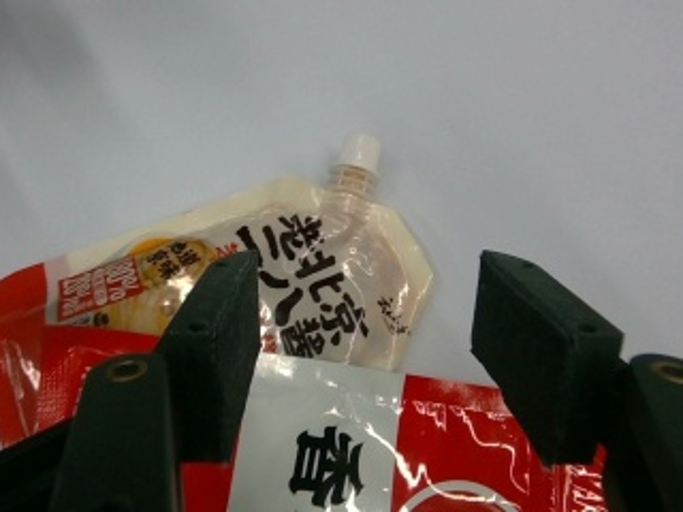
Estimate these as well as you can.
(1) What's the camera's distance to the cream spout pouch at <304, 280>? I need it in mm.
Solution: About 183mm.
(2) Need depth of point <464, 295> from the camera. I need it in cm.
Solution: About 19.7cm.
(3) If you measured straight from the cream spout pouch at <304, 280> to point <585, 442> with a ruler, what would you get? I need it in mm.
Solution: About 124mm.
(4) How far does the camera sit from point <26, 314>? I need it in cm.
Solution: About 16.0cm.
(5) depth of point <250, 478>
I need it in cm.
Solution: About 14.8cm.
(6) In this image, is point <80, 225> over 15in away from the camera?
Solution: No.
